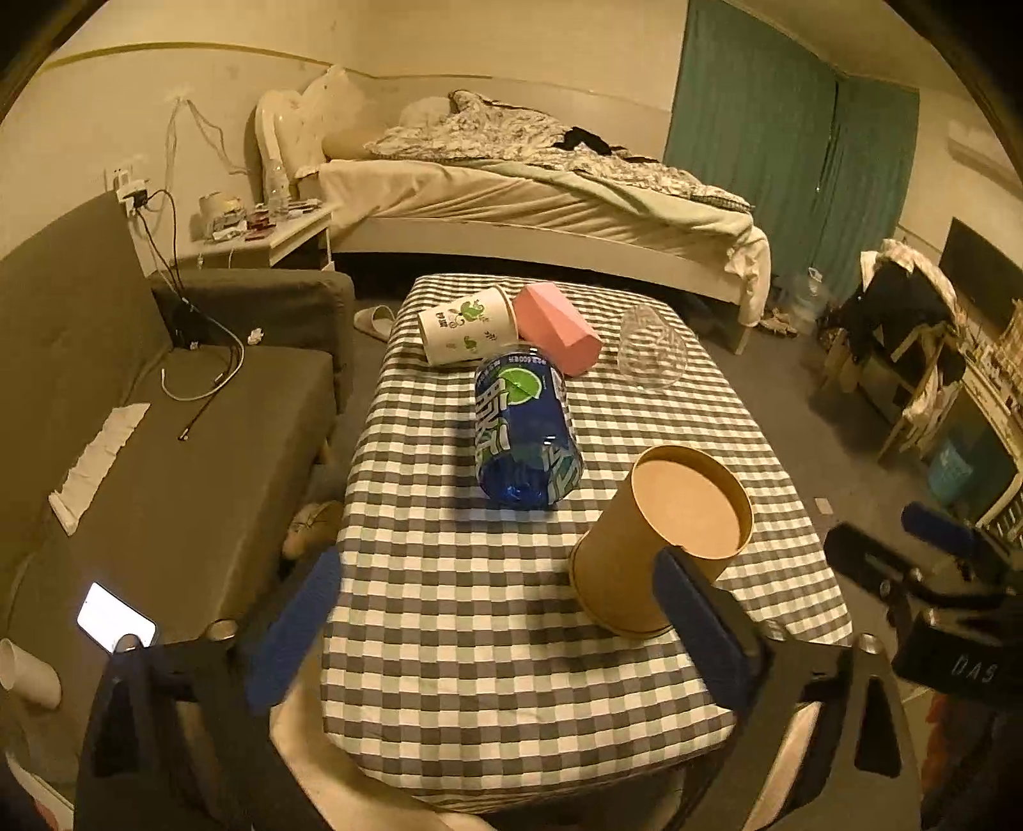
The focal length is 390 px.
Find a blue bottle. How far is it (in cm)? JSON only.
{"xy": [524, 434], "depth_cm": 23.1}
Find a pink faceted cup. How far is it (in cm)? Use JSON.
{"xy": [556, 326], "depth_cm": 36.5}
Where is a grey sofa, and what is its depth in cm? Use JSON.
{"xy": [160, 447], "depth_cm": 50.1}
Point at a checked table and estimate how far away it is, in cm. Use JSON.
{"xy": [499, 626], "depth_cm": 20.7}
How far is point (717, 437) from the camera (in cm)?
34.8
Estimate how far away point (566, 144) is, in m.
1.435
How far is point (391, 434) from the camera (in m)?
0.302
